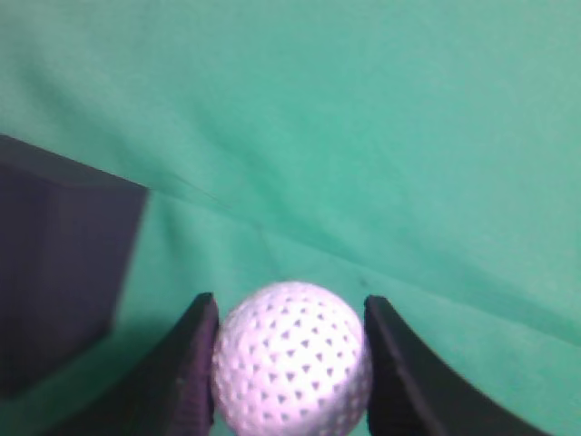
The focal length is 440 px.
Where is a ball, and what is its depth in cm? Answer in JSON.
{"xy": [291, 358], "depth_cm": 9.2}
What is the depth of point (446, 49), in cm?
22.7
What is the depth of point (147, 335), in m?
0.235
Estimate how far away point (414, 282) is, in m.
0.226
